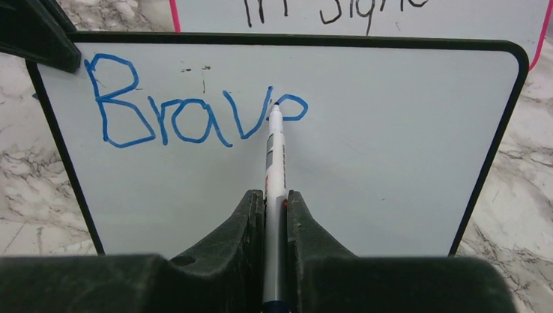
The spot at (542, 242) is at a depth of thirty-four centimetres.
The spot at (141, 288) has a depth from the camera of three centimetres.
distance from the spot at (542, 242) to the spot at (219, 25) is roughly forty-two centimetres
